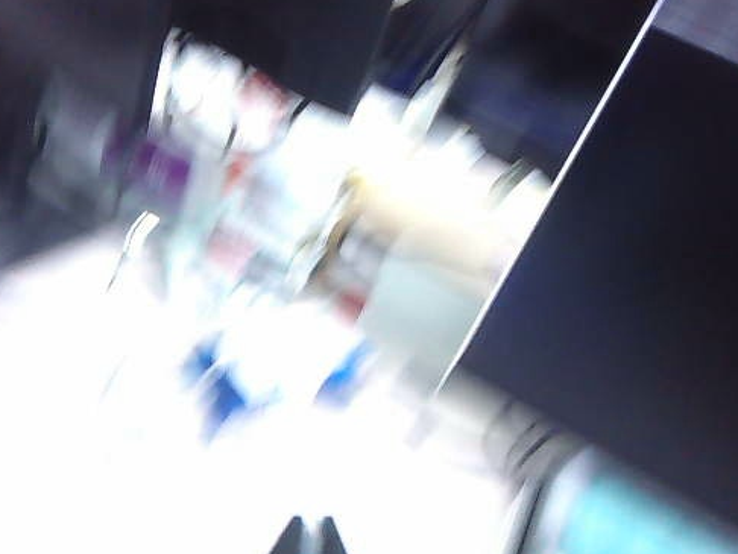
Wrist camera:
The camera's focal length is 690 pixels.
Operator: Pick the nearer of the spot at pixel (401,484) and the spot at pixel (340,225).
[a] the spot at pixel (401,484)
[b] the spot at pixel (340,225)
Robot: a
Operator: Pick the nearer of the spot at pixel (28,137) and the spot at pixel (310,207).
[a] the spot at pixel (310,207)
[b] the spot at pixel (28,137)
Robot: b
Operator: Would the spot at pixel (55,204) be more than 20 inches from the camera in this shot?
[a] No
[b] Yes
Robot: b
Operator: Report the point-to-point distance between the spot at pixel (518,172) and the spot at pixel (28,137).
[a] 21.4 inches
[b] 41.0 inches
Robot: a
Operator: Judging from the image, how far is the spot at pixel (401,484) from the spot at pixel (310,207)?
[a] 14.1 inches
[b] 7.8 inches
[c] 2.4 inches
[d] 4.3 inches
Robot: a
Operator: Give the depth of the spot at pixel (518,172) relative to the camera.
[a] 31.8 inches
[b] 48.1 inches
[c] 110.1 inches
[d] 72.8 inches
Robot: a
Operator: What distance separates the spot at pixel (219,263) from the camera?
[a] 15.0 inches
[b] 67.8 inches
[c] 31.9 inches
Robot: c
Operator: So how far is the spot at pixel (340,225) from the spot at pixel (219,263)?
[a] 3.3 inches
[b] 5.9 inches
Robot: b
